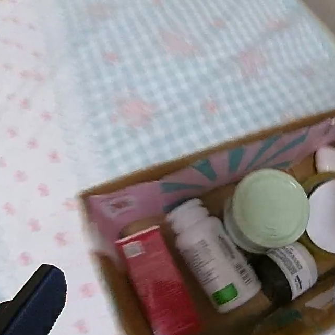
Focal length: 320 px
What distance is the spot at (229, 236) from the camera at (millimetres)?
That's 277 millimetres.

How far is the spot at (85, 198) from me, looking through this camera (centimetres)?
About 23.5 centimetres.

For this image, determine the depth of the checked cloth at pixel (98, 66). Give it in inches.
Looks like 15.5 inches.

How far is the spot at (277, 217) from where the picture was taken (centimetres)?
Maybe 25.9 centimetres.

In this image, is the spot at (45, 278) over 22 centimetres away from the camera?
nope

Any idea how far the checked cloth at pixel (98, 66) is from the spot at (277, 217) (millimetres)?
approx 286 millimetres

